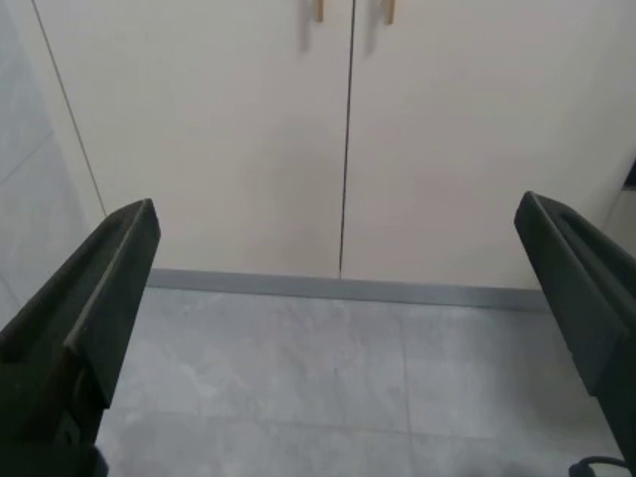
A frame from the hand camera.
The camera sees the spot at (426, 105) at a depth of 675 millimeters.
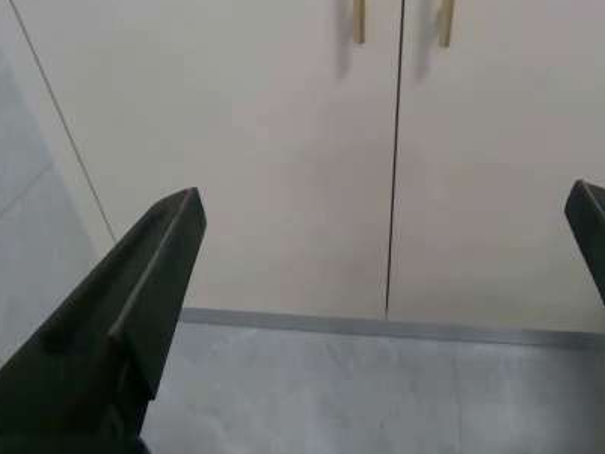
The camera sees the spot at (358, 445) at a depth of 779 millimeters.
